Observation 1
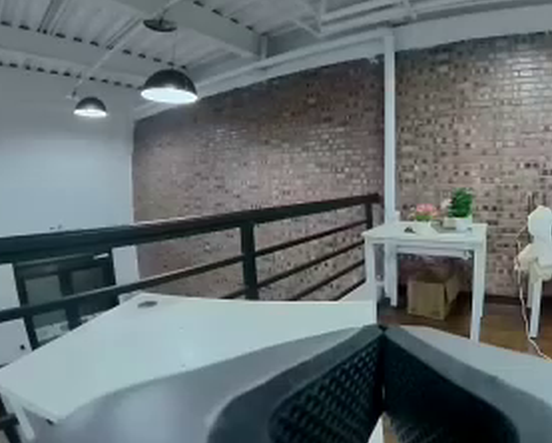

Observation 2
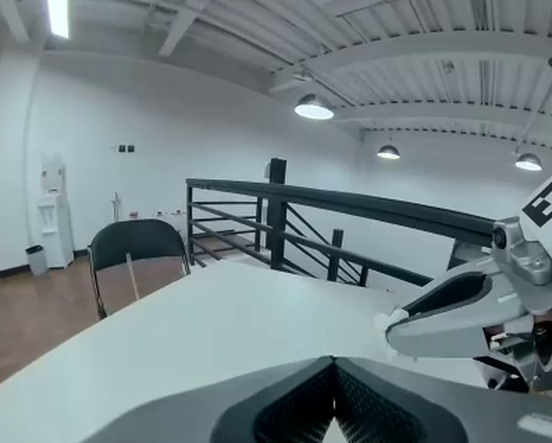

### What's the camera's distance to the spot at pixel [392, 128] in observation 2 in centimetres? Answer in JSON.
{"value_cm": 497}

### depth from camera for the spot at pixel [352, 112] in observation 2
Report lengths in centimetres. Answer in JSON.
{"value_cm": 429}

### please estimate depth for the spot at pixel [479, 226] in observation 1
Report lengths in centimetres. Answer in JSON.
{"value_cm": 176}

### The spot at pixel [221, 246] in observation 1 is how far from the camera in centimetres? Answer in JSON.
{"value_cm": 442}

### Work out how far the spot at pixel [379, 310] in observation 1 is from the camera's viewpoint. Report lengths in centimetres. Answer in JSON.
{"value_cm": 244}

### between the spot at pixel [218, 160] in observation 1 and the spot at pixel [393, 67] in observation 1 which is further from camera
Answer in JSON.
{"value": "spot at pixel [218, 160] in observation 1"}

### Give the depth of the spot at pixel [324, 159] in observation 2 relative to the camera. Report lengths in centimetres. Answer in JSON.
{"value_cm": 499}

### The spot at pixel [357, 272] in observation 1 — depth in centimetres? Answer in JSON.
{"value_cm": 297}

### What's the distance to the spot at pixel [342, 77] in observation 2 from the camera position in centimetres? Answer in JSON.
{"value_cm": 321}

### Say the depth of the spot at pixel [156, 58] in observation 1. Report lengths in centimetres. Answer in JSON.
{"value_cm": 436}

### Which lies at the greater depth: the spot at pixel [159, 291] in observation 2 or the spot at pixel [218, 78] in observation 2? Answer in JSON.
{"value": "spot at pixel [218, 78] in observation 2"}

